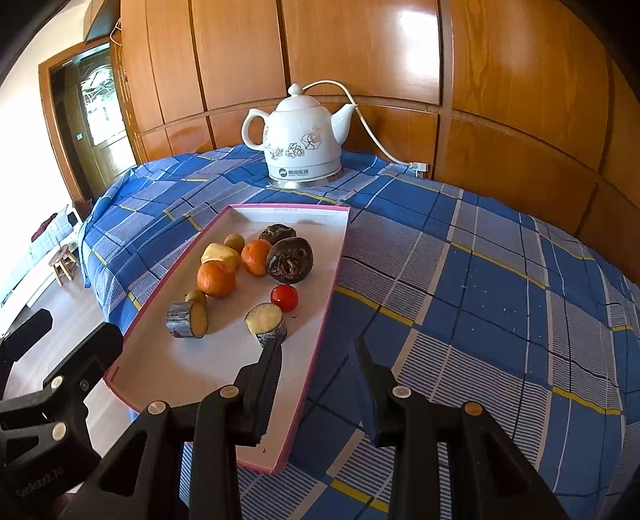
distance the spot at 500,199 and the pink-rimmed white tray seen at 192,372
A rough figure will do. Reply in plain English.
approx 61 cm
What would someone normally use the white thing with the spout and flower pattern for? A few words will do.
Boiling water or making tea
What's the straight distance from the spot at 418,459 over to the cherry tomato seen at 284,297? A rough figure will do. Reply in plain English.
Somewhere around 18 cm.
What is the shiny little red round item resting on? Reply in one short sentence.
It is resting on the white tray with the pink rim.
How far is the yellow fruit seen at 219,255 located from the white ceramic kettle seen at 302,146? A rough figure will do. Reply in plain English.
Best guess: 24 cm.
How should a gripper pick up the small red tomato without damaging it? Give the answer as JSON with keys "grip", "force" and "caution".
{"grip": "close the jaws around its sides", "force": "very gentle", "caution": "it can squash or roll away, and other produce sits close by"}
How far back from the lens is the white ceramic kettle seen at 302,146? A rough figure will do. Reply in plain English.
The white ceramic kettle seen at 302,146 sits about 37 cm away.
